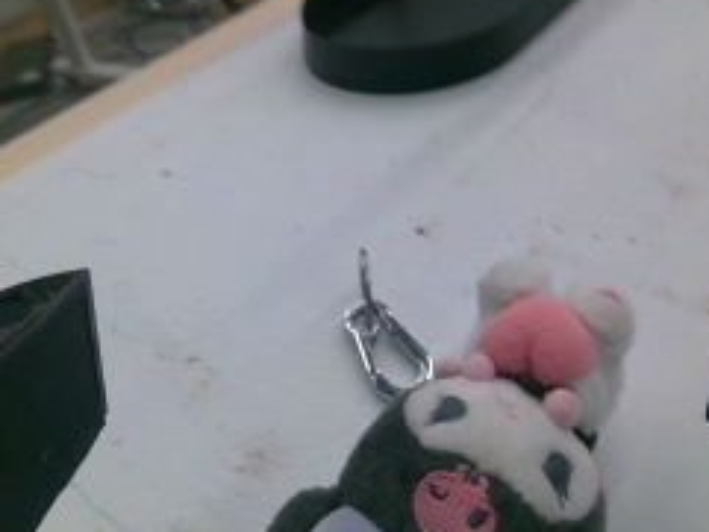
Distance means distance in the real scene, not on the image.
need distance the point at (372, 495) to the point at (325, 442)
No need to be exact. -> 7 centimetres
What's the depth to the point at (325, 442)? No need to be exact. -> 22 centimetres
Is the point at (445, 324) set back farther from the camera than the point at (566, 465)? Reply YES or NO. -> YES
